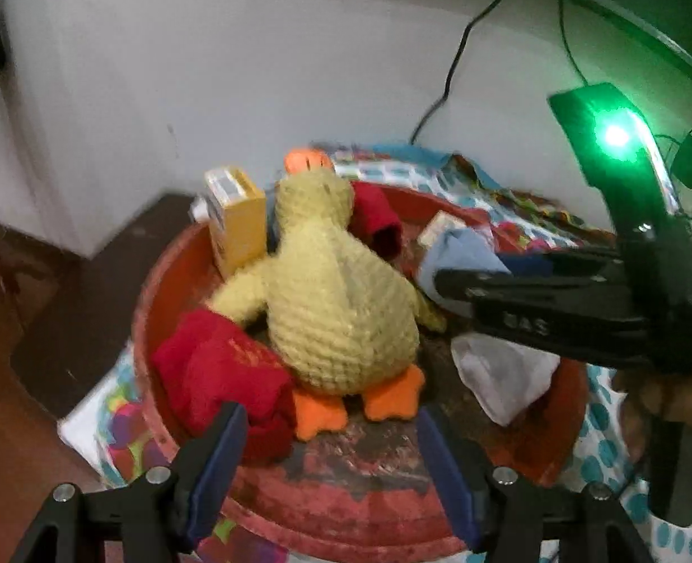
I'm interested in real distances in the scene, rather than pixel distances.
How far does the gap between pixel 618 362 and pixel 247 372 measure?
0.16 meters

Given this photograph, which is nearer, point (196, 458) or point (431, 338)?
point (196, 458)

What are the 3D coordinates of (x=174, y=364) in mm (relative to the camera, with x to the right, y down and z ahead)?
(-102, 48, 183)

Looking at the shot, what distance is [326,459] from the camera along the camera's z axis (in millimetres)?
184

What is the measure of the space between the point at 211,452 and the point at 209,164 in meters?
0.64

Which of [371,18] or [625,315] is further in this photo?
[371,18]

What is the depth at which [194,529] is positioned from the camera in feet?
0.18

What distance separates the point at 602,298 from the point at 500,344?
0.11 m

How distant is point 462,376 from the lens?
0.23 metres

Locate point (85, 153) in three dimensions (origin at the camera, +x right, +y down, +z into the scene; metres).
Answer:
(-0.680, -0.362, 0.676)

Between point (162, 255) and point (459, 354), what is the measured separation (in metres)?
0.49

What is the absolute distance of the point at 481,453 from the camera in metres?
0.08

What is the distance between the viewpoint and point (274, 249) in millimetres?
258

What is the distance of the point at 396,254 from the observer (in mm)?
280

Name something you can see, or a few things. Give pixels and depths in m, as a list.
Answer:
- white cloth (499,375): 0.198 m
- red basin (353,520): 0.158 m
- yellow box (237,214): 0.217 m
- yellow crocheted duck (338,313): 0.174 m

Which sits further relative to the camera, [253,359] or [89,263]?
[89,263]

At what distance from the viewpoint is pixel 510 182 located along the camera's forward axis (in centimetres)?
45.5

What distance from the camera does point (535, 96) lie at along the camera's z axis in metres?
0.36
